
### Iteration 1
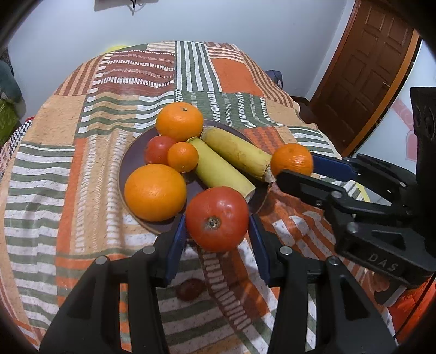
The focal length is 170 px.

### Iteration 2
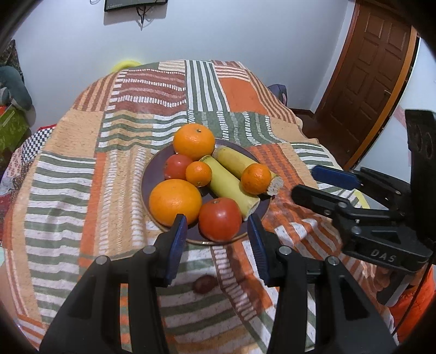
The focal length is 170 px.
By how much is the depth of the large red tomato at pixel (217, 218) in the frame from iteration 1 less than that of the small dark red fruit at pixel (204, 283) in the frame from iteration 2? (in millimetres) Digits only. 52
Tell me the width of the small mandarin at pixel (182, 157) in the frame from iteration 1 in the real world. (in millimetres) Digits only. 34
